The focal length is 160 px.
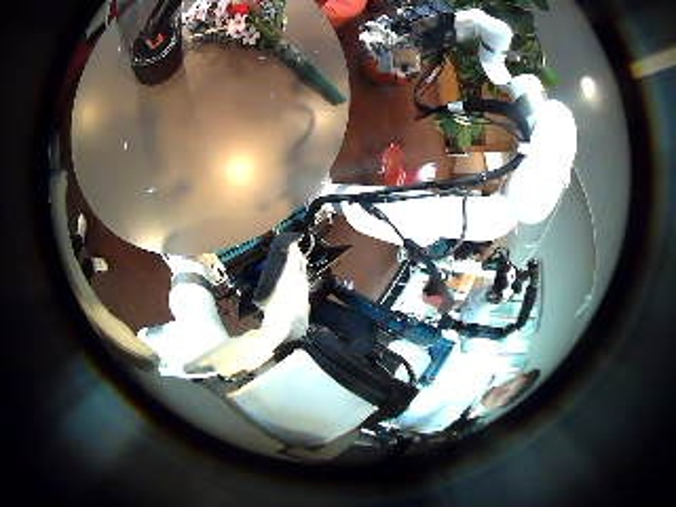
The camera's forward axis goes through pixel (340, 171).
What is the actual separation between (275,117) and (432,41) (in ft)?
1.465

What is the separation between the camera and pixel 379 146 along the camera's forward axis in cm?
211.3

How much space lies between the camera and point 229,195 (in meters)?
0.306

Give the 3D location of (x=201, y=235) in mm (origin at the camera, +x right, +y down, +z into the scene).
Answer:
(-299, 137, 257)

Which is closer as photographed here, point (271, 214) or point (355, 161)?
point (271, 214)

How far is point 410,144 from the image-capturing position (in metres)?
2.983

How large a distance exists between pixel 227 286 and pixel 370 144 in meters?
1.903

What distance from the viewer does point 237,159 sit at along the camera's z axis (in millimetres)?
318

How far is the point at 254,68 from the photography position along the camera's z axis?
0.324 m

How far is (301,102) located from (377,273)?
2689 millimetres

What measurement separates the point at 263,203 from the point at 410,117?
3290mm

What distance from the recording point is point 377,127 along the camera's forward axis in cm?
207.4

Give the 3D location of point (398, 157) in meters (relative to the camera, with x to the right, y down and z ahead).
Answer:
(0.611, -0.153, 1.643)

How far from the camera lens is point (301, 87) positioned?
16.70 inches

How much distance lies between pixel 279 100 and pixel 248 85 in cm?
9.0

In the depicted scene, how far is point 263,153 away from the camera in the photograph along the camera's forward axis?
1.184 feet

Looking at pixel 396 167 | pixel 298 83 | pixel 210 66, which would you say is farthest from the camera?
pixel 396 167

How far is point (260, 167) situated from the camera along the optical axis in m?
0.358

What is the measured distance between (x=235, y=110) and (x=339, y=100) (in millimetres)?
325

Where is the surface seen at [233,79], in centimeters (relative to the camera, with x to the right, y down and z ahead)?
(-24.9, -21.5, 29.2)

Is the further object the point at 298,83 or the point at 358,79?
the point at 358,79

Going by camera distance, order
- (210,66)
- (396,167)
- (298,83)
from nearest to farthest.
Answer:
(210,66) → (298,83) → (396,167)

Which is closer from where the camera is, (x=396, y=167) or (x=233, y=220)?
(x=233, y=220)
